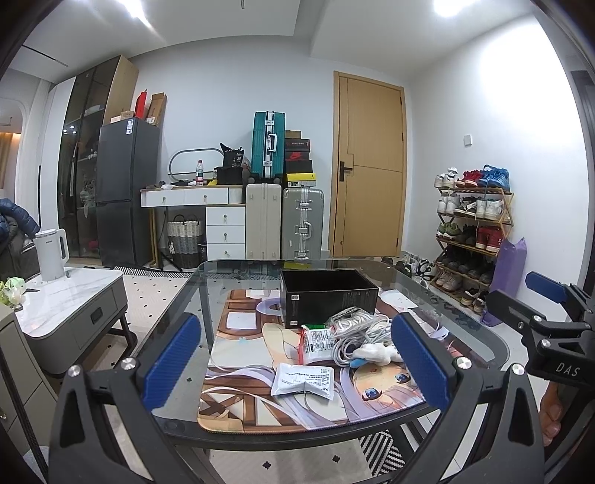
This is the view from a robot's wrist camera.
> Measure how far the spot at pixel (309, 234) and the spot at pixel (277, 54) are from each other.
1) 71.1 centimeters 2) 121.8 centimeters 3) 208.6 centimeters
3) 208.6 centimeters
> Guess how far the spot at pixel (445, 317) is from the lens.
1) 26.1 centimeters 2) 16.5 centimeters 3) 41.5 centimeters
3) 41.5 centimeters
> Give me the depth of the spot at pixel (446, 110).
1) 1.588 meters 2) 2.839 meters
1) 1.588 meters
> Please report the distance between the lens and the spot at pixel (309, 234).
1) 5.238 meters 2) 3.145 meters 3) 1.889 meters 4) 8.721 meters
3) 1.889 meters
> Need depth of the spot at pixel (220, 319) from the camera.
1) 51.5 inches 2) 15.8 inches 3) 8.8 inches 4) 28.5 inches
2) 15.8 inches
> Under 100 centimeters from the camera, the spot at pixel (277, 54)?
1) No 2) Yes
1) No
